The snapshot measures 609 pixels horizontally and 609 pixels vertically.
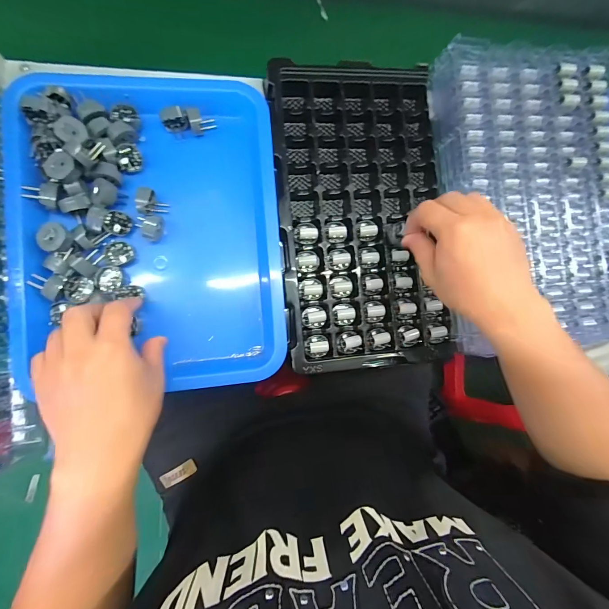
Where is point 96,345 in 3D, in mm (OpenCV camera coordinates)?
(-168, 33, 258)

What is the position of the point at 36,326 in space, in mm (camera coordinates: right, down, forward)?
(-266, 21, 317)

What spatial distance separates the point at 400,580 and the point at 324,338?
21.7cm

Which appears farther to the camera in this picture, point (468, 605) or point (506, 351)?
point (506, 351)

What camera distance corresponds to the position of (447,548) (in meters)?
0.241

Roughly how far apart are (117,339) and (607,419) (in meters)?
0.429

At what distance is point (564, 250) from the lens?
386mm

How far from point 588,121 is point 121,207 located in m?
0.573

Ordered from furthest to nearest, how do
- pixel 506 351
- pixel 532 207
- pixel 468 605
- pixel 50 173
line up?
1. pixel 532 207
2. pixel 50 173
3. pixel 506 351
4. pixel 468 605

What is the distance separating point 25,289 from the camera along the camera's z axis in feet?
1.015

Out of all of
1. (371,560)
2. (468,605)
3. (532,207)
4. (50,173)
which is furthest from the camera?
(532,207)

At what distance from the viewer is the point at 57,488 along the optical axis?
0.244 meters

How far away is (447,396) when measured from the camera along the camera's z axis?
1.092 m

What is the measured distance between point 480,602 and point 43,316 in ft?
1.404

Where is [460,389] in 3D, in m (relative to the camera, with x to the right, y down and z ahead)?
(0.519, 0.279, 1.052)

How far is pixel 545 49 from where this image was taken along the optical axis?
378 millimetres

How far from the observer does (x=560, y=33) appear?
90.3 cm

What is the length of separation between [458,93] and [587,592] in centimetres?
46.4

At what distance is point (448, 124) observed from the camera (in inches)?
14.99

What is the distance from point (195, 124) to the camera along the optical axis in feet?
1.135

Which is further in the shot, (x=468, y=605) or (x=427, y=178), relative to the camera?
(x=427, y=178)

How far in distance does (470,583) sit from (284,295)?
0.271 m
